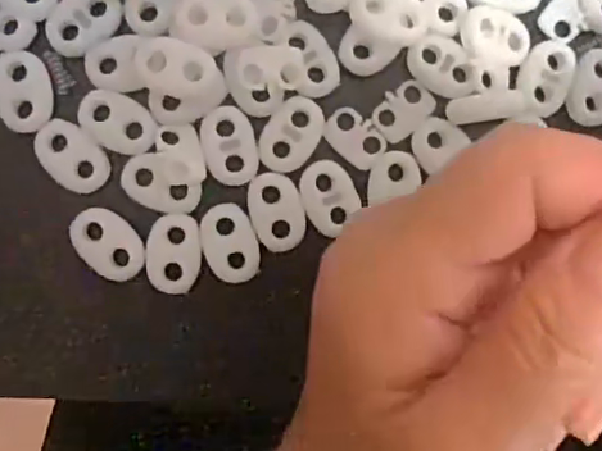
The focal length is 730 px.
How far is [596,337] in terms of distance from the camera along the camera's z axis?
0.134m

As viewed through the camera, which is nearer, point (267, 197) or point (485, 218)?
point (485, 218)

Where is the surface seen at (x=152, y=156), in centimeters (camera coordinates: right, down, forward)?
(-4.2, -1.9, 20.6)

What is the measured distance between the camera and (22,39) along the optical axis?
0.205 m

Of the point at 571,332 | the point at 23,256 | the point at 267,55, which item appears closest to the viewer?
the point at 571,332

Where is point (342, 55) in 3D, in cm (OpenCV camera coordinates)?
(1.2, -4.9, 20.9)

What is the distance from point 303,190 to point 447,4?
2.66 inches

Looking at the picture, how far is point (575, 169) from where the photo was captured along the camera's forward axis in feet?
0.451

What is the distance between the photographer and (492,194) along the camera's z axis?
137 millimetres

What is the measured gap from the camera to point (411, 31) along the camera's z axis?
8.02 inches

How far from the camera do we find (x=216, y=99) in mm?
207

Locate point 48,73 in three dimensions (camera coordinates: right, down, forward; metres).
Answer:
(-0.071, -0.043, 0.206)

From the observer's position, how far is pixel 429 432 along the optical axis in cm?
14.0

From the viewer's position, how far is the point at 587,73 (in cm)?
21.2

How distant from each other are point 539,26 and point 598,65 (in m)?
0.021

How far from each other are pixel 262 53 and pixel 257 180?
3.5 cm

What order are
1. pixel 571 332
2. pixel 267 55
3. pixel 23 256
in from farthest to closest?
pixel 23 256
pixel 267 55
pixel 571 332

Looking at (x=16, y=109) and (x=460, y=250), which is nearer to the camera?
(x=460, y=250)

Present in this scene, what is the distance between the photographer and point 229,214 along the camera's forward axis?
0.209 m

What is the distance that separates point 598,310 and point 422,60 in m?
0.101

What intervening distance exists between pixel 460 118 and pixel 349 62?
0.117 feet

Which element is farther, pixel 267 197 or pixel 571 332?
pixel 267 197

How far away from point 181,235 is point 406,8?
8.9cm
